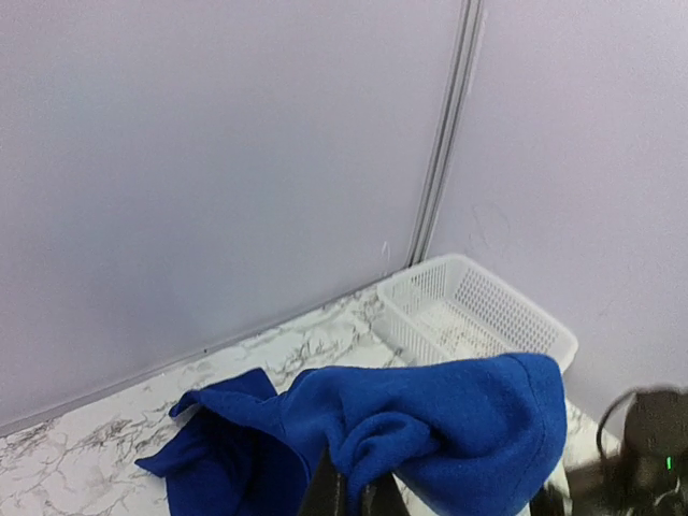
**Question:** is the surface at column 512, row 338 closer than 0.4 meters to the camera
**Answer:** no

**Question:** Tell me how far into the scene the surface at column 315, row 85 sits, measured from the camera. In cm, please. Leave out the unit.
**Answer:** 49.5

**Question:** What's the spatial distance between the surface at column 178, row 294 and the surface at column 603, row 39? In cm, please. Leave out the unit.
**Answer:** 81.0

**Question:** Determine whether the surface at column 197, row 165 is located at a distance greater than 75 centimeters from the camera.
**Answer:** no

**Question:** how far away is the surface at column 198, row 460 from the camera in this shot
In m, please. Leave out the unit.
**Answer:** 0.439

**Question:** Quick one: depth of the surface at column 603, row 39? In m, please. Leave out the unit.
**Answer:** 0.412

